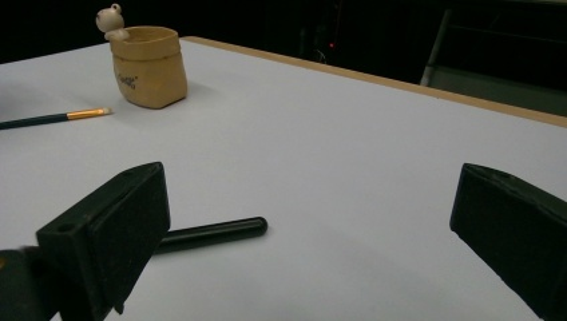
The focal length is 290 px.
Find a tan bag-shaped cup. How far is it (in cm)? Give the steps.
Position in the image: (146, 54)
Endpoints: (116, 73), (183, 60)
Size in the image = sqrt((183 - 116)^2 + (73 - 60)^2) = 68 px
Physical size ≈ 7.5 cm
Depth = focal length * physical size / size in the image = 290 * 7.5 / 68 = 32.0 cm
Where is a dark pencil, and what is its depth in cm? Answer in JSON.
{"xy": [91, 113], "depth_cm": 32.1}
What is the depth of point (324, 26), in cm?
192.4
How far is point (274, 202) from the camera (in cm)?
21.7
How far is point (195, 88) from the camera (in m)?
0.39
